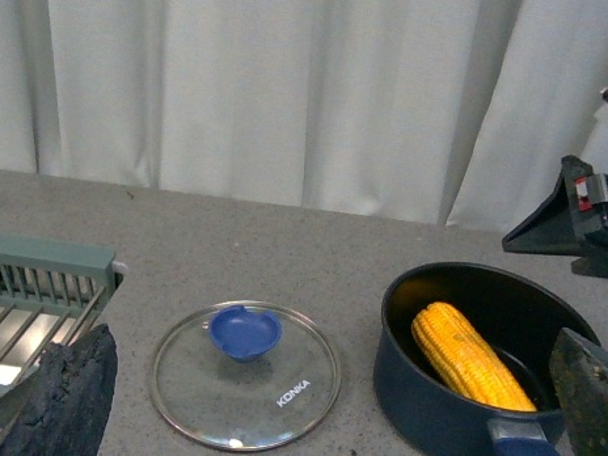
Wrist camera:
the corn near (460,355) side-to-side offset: 13 cm right
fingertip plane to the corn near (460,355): 24 cm
